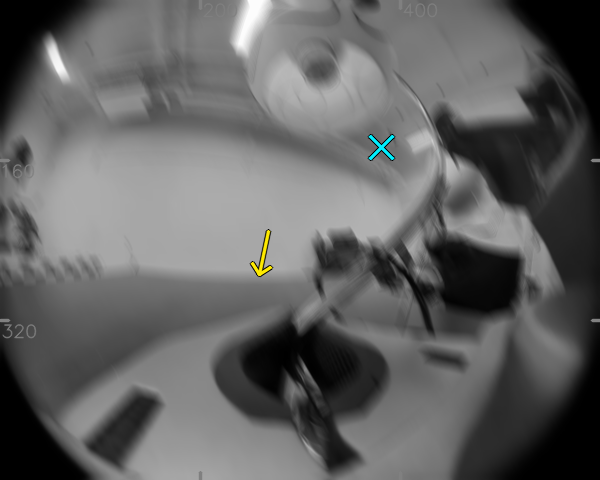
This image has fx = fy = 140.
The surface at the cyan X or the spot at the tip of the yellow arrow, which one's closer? The spot at the tip of the yellow arrow.
